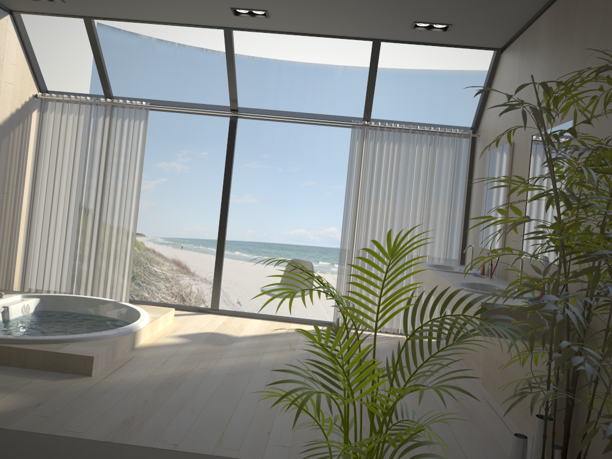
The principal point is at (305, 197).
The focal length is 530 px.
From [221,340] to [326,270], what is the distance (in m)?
11.3

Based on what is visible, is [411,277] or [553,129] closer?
[553,129]

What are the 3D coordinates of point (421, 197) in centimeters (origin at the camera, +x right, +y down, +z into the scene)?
(115, 0, 527)

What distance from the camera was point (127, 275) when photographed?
5.44m

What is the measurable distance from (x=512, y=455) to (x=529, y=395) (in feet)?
1.51

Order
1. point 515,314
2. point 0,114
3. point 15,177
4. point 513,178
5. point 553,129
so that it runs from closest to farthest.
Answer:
point 515,314, point 553,129, point 513,178, point 0,114, point 15,177

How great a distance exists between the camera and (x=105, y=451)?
245 centimetres

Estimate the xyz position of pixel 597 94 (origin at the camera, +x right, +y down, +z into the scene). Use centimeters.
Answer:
(156, -55, 283)

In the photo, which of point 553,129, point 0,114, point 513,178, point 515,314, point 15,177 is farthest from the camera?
point 15,177

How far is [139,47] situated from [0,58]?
1030 cm

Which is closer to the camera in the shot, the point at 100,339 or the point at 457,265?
the point at 100,339

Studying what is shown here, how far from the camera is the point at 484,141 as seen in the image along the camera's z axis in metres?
5.00

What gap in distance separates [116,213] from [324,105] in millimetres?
11043

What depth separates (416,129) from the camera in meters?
5.26

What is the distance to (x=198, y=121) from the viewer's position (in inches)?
605

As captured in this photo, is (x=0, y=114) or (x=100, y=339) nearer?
(x=100, y=339)

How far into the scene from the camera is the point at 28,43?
5.25 meters

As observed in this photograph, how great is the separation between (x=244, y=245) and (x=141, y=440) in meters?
13.2

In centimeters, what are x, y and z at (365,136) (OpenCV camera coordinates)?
(60, -62, 534)

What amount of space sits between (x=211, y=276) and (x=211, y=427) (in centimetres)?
1301

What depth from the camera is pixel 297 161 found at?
15772 mm

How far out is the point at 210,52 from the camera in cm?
1545

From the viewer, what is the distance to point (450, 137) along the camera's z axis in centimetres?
524
